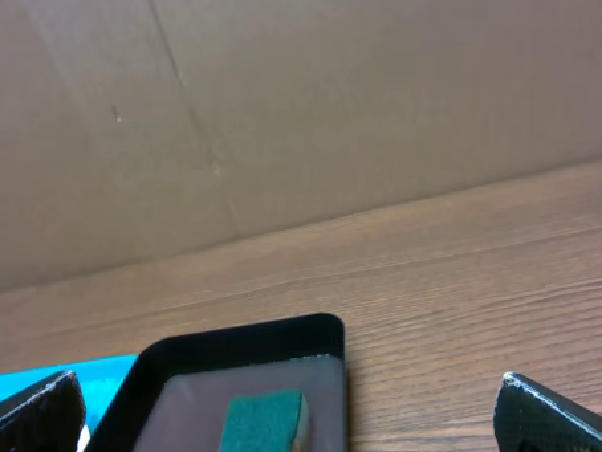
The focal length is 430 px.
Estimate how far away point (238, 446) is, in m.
0.277
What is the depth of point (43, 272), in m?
0.730
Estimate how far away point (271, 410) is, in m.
0.297
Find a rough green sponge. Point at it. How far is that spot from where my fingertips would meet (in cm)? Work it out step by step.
Where the fingertips would meet: pixel (285, 395), depth ≈ 9.5 cm
Rough green sponge: pixel (261, 451), depth ≈ 26.9 cm
Ahead = object depth - fingertip depth = 26.9 - 9.5 = 17.4 cm
Right of the fingertips ≈ -1.5 cm
Down from the fingertips ≈ 10.0 cm
Total distance = √(ahead² + right² + down²) = √(17.4² + (-1.5)² + 10.0²) = 20.1 cm
